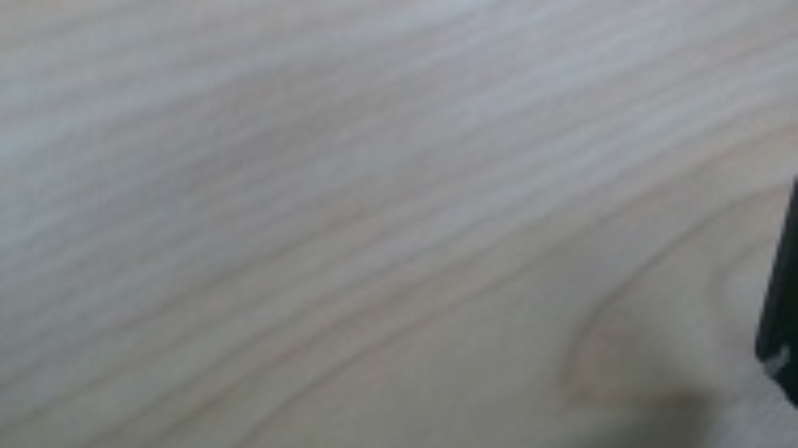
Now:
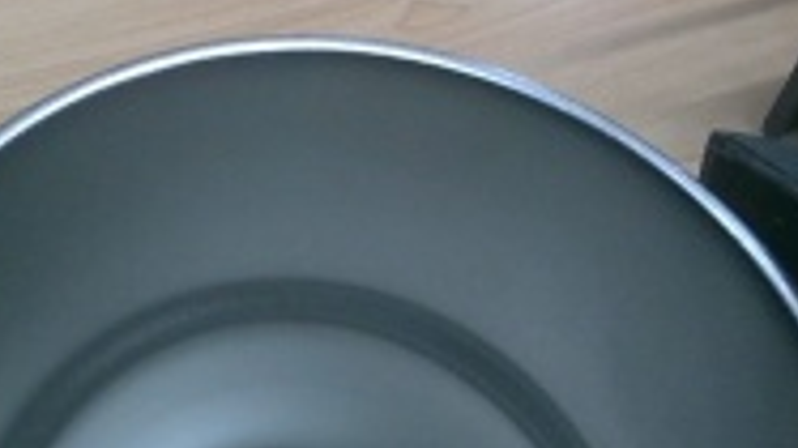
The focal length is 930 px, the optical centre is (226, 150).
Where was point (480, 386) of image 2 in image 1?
out of view
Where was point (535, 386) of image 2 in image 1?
out of view
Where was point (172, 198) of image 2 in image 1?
out of view
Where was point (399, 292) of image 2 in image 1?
out of view
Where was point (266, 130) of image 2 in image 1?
out of view
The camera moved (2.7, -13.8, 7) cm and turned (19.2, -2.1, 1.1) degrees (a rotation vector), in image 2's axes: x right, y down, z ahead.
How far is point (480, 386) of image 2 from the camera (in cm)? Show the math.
Same point in image 1: out of view, so can't triangulate
Depth by eye ≈ 9.5 cm
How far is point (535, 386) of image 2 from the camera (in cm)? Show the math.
Same point in image 1: out of view, so can't triangulate
Depth by eye ≈ 9.2 cm
